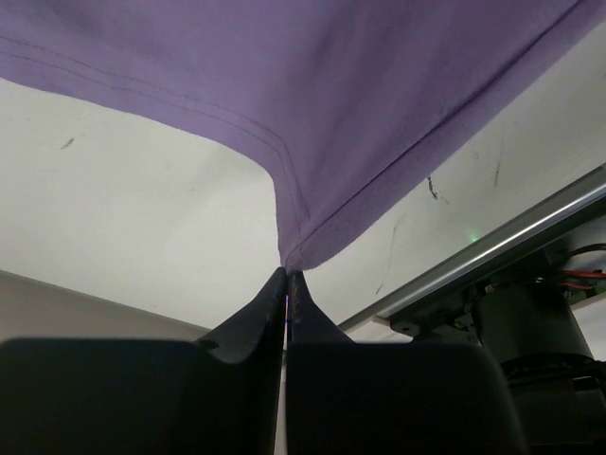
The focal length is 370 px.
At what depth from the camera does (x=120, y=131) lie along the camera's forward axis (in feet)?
0.627

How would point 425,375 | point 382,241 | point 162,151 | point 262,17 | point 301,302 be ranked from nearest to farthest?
point 425,375
point 301,302
point 262,17
point 162,151
point 382,241

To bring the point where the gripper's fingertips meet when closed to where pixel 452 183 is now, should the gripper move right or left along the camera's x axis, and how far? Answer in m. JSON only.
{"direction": "right", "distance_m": 0.090}

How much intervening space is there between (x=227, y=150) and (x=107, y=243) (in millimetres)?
134

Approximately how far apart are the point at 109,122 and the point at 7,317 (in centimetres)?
26.6

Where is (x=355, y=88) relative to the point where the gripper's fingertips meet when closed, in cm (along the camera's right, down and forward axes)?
(2.7, -7.4, 0.1)

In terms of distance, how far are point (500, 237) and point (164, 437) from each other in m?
0.253

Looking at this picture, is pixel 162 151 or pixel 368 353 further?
pixel 162 151

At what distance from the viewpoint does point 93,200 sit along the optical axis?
0.762 ft

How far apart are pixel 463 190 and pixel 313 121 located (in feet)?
0.333

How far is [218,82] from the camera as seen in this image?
0.162 m

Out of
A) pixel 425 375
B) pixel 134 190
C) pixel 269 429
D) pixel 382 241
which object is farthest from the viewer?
pixel 382 241

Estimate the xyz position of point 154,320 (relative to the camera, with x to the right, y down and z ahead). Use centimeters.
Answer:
(-15.5, 9.4, 38.7)

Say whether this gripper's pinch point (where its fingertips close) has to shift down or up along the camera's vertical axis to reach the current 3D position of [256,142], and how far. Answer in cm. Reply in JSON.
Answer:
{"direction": "up", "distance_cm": 6.1}

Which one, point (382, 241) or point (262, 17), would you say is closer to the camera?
point (262, 17)

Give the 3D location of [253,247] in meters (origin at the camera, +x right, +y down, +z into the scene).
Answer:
(-0.035, 0.012, 0.264)

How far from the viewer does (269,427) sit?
6.8cm

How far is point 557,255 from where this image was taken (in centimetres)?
24.6

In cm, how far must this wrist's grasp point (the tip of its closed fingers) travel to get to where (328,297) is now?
17.0

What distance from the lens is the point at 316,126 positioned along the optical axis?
167mm

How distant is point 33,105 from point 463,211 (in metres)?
0.240

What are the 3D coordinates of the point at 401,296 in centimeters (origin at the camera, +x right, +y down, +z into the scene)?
(7.9, 5.2, 30.0)

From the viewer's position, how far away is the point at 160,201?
230 mm

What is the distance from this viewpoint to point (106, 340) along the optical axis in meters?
0.034

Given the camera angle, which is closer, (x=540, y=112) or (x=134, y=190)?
(x=540, y=112)

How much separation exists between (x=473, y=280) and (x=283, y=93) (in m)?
0.194

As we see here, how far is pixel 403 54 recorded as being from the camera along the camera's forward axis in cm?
13.5
